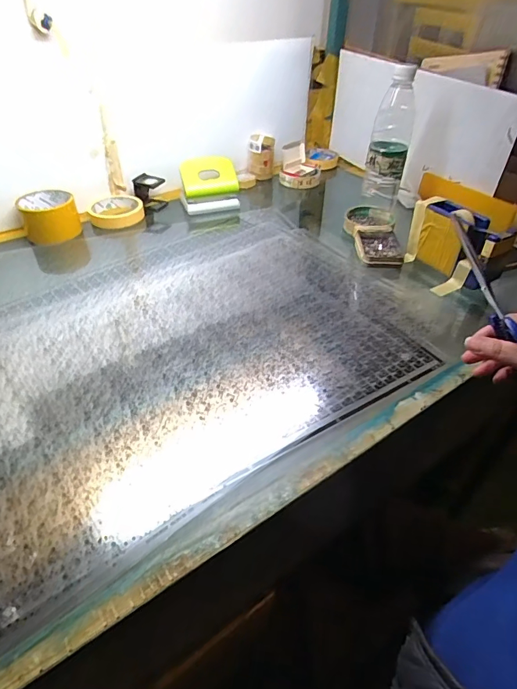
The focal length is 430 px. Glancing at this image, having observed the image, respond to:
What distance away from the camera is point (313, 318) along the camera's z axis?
0.533m

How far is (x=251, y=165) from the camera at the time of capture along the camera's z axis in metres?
0.894

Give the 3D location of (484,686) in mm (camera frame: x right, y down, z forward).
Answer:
(111, 169, 211)

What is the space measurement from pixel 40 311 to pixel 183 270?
0.637ft

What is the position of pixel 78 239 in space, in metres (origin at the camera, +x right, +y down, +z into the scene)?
(-0.297, -0.174, 0.705)

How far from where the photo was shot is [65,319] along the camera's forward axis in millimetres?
525

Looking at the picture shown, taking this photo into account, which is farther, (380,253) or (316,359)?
(380,253)

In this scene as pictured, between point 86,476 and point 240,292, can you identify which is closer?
point 86,476

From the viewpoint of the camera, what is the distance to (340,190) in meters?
0.983

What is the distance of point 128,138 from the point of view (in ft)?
4.862

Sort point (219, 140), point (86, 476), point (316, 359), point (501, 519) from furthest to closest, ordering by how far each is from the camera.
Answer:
point (219, 140), point (501, 519), point (316, 359), point (86, 476)

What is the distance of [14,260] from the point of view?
68.5 centimetres

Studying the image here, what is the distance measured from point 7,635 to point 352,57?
97.5 centimetres

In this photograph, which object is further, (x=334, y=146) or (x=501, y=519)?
(x=501, y=519)

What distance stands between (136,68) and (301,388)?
1.205 metres

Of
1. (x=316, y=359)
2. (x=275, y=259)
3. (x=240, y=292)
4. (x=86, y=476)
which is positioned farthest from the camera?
(x=275, y=259)

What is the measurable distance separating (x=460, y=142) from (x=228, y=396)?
2.030 ft

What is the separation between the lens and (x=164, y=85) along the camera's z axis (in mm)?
1225

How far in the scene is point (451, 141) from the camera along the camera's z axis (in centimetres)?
73.4

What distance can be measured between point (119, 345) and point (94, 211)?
384mm

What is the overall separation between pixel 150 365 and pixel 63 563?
0.208m

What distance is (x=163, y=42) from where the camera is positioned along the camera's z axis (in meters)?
1.074

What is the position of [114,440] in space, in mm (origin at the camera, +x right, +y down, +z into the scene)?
(-132, 88, 391)
